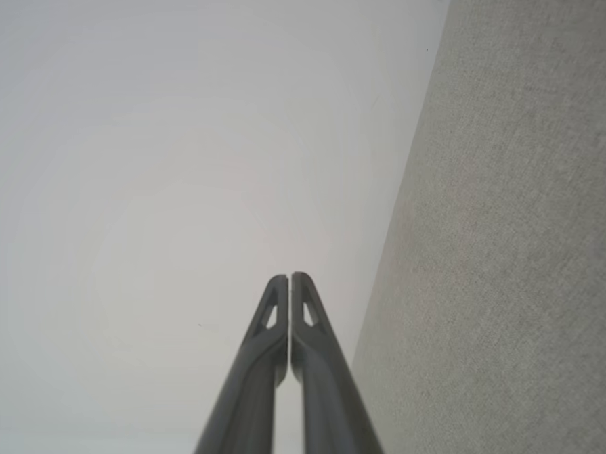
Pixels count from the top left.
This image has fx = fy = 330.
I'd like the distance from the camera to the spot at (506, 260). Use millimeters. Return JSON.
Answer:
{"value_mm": 210}
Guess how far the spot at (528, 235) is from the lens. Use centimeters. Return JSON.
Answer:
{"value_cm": 19.5}
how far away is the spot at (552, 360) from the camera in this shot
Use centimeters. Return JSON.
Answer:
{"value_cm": 17.3}
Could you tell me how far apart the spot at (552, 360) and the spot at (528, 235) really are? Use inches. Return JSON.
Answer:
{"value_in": 2.6}
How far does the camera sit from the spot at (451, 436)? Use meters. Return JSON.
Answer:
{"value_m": 0.254}
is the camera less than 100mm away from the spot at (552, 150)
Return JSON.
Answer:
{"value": false}
